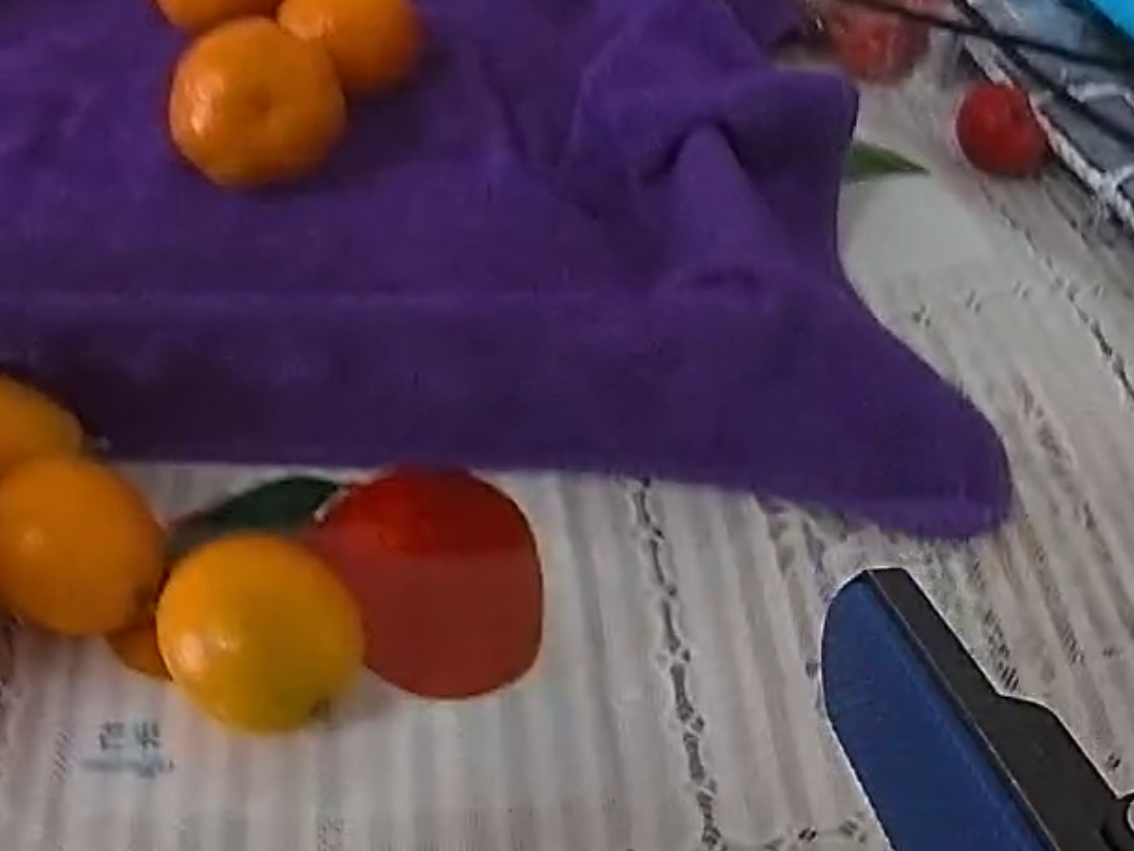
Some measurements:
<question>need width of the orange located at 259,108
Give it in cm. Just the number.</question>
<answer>4.4</answer>
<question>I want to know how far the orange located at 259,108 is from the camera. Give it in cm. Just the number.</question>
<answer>27.6</answer>
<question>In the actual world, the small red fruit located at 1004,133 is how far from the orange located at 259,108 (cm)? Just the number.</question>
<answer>20.4</answer>
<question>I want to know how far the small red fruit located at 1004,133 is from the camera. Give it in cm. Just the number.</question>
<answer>28.9</answer>
